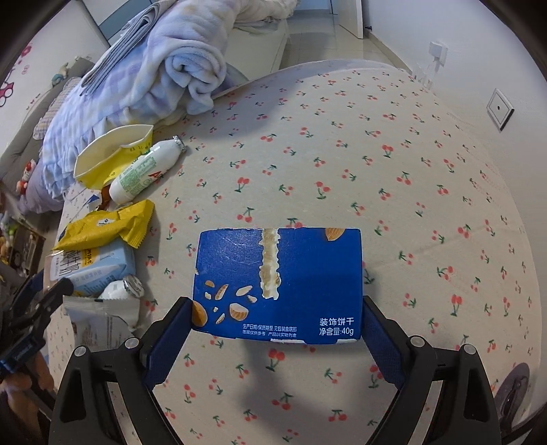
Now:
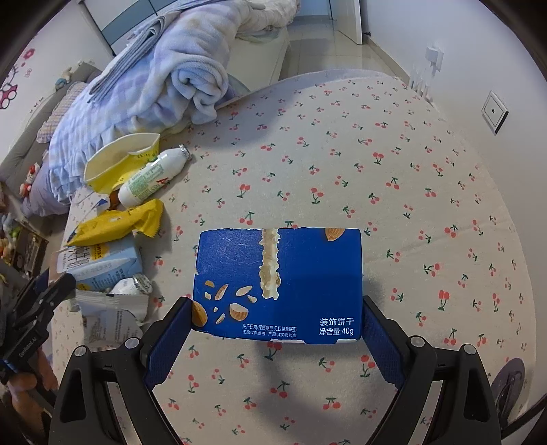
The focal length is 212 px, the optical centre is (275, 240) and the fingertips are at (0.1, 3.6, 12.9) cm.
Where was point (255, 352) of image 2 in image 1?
[254, 360]
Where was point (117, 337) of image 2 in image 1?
[108, 343]
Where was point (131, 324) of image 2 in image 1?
[122, 330]
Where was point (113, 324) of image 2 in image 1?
[104, 330]
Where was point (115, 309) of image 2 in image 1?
[105, 315]
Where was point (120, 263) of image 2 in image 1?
[110, 269]
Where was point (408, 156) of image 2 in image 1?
[419, 150]
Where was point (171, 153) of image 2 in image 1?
[165, 145]
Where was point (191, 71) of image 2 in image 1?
[186, 57]
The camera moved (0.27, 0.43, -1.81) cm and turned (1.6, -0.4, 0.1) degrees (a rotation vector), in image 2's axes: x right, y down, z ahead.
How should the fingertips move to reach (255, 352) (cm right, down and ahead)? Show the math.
In image 1: (254, 360)
Lens distortion: too large to triangulate
Depth by eye ≈ 15.5 cm
Right of the camera ≈ -1.6 cm
Down from the camera ≈ 9.1 cm
Offset = (right, down, depth) − fingertips = (-1.6, 9.1, 15.5) − (0.1, 3.6, 12.9) = (-1.7, 5.5, 2.6) cm
If I closed now, would that point be between the fingertips? no
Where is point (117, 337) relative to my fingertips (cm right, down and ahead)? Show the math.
In image 1: (108, 343)
Lens distortion: too large to triangulate
Depth by eye ≈ 15.6 cm
Right of the camera ≈ -16.4 cm
Down from the camera ≈ 10.0 cm
Offset = (right, down, depth) − fingertips = (-16.4, 10.0, 15.6) − (0.1, 3.6, 12.9) = (-16.5, 6.4, 2.7) cm
If I closed now, would that point be between the fingertips? no
